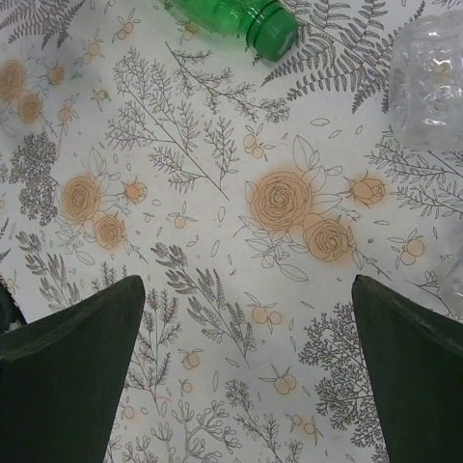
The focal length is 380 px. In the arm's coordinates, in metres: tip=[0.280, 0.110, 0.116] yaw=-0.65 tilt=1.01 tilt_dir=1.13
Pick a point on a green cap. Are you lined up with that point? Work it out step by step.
Green cap: pixel (273, 31)
Where the gripper would land if it went straight down: (301, 280)
Gap right in the image ≈ -0.008 m
Gap up in the image ≈ 0.154 m
Image right, in the arm's axes = (cos(yaw), sin(yaw)) = (cos(-0.65), sin(-0.65)) = (0.796, -0.605)
Image up, in the arm's axes = (-sin(yaw), cos(yaw)) = (0.605, 0.796)
Move = gap right × image right + gap up × image up = -0.008 × (0.796, -0.605) + 0.154 × (0.605, 0.796) = (0.087, 0.127) m
New position = tip + move = (0.280, 0.110) + (0.087, 0.127) = (0.367, 0.237) m
Length of the move = √(0.087² + 0.127²) = 0.154 m
Lined up (within 0.02 m)? 0.154 ≥ 0.02, so no
